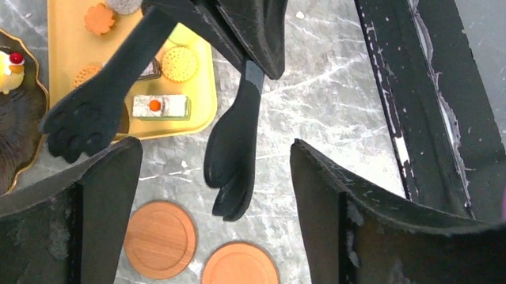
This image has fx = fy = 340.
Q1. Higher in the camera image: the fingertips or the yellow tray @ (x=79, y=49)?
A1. The yellow tray @ (x=79, y=49).

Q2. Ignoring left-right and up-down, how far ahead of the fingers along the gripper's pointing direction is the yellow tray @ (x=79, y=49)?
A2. About 27 centimetres.

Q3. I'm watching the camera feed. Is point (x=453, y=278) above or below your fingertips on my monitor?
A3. Below.

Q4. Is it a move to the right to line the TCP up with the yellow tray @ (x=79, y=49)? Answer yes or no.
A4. no

